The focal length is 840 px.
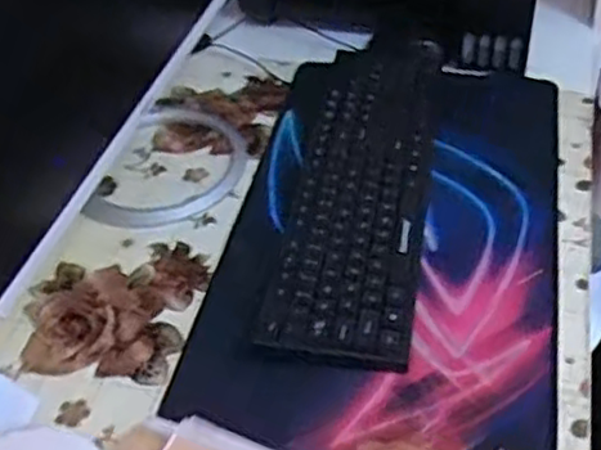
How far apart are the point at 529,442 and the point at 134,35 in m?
0.761

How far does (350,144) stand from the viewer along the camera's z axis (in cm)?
84.6

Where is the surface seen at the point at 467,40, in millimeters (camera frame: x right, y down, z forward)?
(191, -211, 949)

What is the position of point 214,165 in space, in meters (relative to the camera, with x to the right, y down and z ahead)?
(-0.088, -0.062, 0.873)

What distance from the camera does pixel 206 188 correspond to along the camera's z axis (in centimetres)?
84.1

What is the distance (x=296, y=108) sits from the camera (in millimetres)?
914

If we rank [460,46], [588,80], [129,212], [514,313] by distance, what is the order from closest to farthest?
[514,313] < [129,212] < [460,46] < [588,80]

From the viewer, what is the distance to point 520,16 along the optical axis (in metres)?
0.925

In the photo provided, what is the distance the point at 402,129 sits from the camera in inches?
33.84

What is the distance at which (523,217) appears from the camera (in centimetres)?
78.7

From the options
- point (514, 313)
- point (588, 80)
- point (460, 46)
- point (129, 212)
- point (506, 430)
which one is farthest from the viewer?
point (588, 80)

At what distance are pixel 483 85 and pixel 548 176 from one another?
0.163 m

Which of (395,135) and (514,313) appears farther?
(395,135)

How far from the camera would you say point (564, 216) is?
79.2 cm

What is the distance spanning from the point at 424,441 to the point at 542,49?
0.637m

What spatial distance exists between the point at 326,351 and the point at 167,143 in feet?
1.134

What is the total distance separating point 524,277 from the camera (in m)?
0.723

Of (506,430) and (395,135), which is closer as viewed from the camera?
(506,430)

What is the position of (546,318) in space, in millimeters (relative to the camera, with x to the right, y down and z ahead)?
(206, 78, 696)

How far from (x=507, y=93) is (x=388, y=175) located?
21.8 cm

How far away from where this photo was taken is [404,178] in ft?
2.630

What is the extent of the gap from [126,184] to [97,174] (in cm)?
3.4
